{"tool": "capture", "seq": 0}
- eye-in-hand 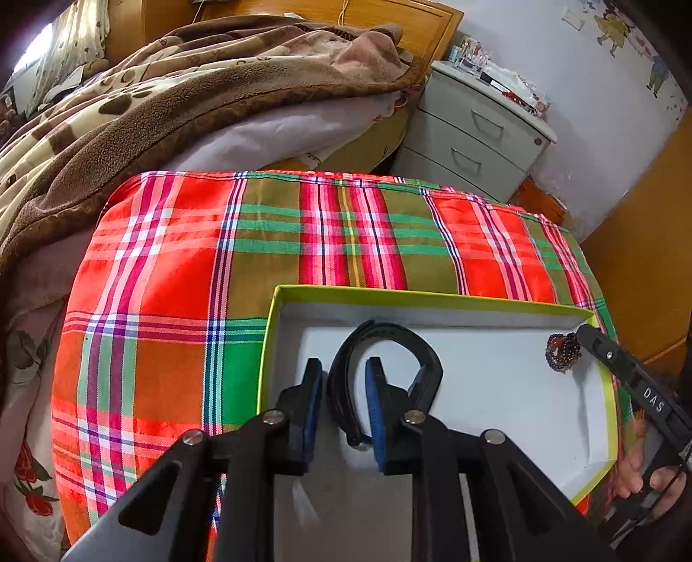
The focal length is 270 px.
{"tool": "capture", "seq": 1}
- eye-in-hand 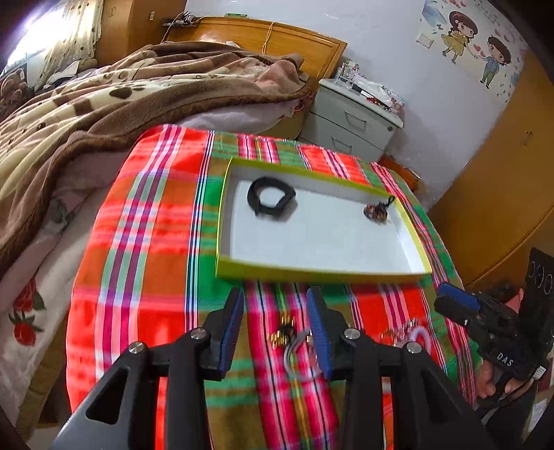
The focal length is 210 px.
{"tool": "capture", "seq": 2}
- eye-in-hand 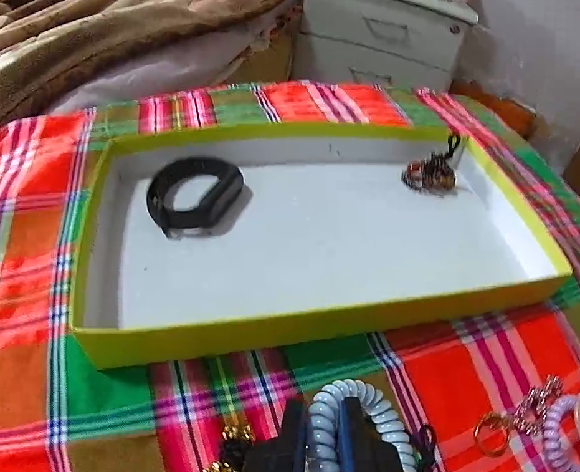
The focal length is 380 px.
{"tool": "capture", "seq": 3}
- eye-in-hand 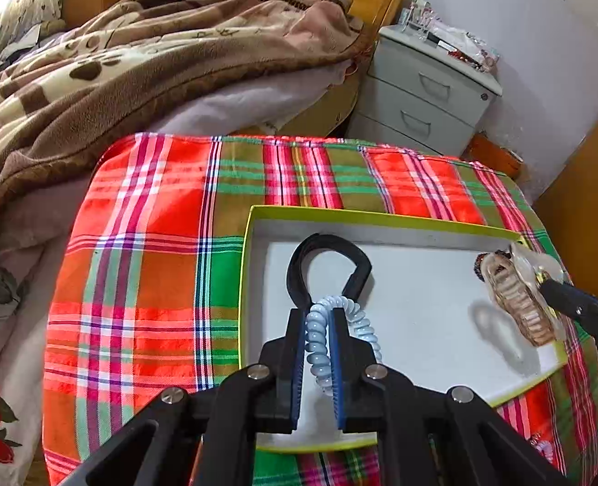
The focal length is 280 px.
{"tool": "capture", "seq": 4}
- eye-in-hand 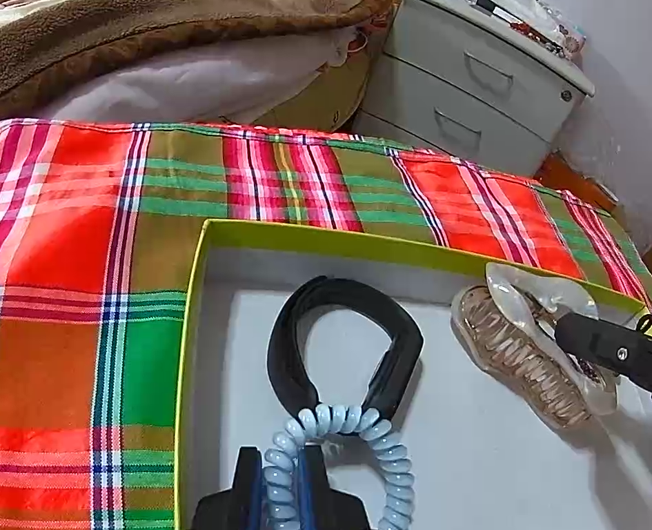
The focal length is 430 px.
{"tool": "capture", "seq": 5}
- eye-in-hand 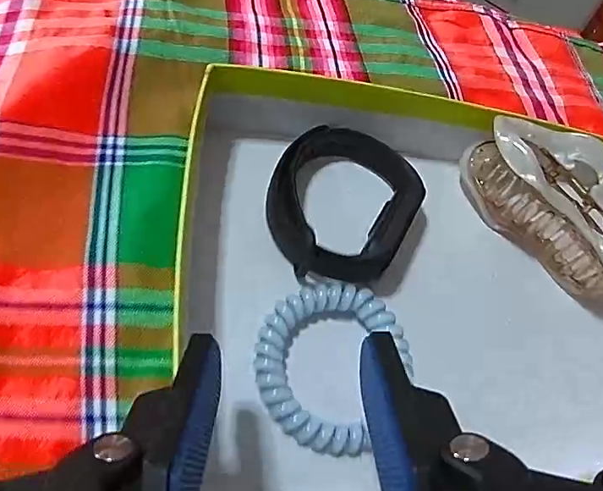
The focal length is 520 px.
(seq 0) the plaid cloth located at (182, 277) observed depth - 13.5 cm
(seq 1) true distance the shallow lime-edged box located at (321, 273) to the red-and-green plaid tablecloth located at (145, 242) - 17.4 cm
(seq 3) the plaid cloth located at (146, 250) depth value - 18.3 cm
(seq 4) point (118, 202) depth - 17.8 cm
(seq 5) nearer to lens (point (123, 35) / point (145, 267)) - point (145, 267)
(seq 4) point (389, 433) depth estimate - 13.3 cm
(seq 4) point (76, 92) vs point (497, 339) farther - point (76, 92)
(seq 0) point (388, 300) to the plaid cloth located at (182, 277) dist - 11.7 cm
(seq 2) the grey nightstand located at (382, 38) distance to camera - 81.0 cm
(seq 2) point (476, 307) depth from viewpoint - 19.3 cm
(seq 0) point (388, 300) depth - 13.3 cm
